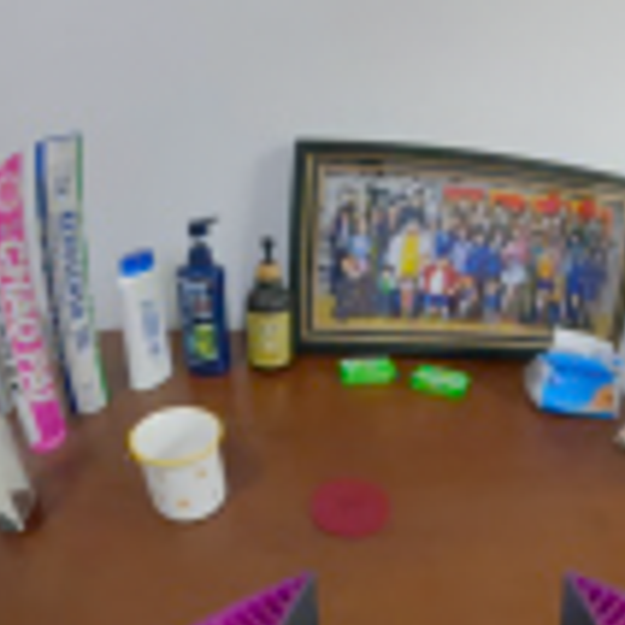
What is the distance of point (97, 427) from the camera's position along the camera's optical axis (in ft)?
2.208

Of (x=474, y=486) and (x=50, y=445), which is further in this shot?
(x=50, y=445)

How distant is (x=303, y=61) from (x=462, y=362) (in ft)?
1.865

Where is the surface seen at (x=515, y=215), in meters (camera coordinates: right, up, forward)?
(0.318, 0.165, 0.778)

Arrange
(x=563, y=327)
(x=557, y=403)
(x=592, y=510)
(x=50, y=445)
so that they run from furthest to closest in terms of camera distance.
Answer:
(x=563, y=327)
(x=557, y=403)
(x=50, y=445)
(x=592, y=510)

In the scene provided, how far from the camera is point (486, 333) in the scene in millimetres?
827

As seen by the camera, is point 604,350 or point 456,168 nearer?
point 604,350

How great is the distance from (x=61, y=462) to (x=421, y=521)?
46.5 cm

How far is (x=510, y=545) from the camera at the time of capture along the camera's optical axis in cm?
46.5

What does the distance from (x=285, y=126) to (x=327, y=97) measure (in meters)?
0.081

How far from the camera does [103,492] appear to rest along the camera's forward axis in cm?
55.6

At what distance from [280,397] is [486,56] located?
2.074 ft

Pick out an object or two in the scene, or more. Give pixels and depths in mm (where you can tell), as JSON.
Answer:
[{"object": "cream cup", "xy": [179, 462], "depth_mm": 479}, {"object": "tall pink box", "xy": [38, 274]}, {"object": "tissue pack", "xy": [574, 380], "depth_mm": 669}, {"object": "round wooden table", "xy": [433, 616], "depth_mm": 396}]

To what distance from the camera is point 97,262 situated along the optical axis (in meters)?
0.923

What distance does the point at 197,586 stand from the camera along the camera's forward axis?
43.7cm

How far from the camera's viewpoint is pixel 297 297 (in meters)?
0.835

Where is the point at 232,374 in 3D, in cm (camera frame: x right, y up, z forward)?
(-12.7, -9.3, 80.1)

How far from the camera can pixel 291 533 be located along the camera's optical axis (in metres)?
0.500
